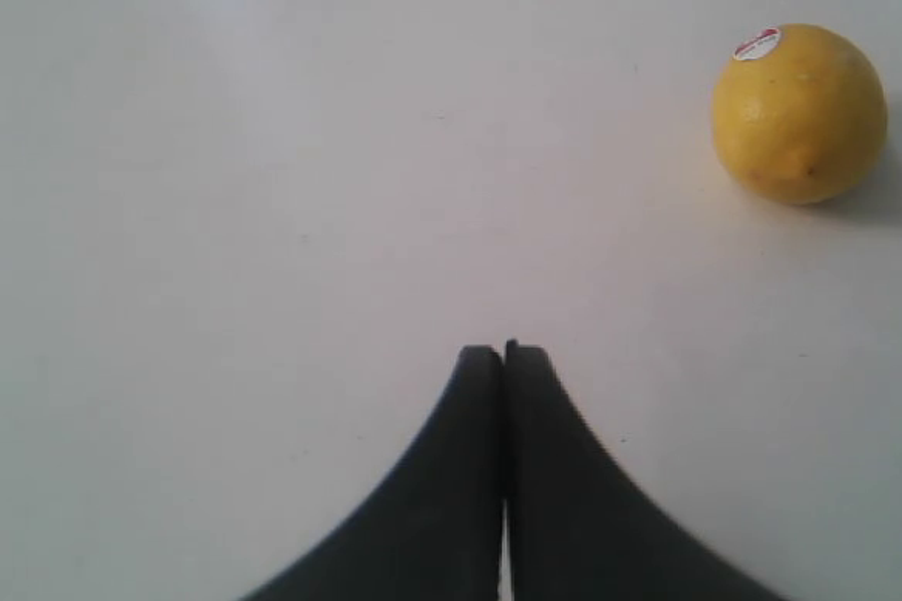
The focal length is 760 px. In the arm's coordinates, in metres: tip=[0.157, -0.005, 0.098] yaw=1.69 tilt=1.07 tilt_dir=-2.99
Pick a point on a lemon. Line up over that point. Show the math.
Lemon: at (799, 115)
Going straight down, the gripper lands at: (521, 585)
Error right in the picture ≈ 0.090 m
Error up in the picture ≈ 0.120 m
Picture right, in the arm's axes = (cos(yaw), sin(yaw)) = (cos(1.69), sin(1.69)) = (-0.119, 0.993)
Picture up, in the arm's axes = (-sin(yaw), cos(yaw)) = (-0.993, -0.119)
Move = error right × picture right + error up × picture up = 0.090 × (-0.119, 0.993) + 0.120 × (-0.993, -0.119) = (-0.130, 0.075) m
Target = tip + move = (0.157, -0.005) + (-0.130, 0.075) = (0.027, 0.070) m
Length of the move = √((-0.130)² + 0.075²) = 0.150 m
Already lined up (within 0.02 m)? 0.150 ≥ 0.02, so no
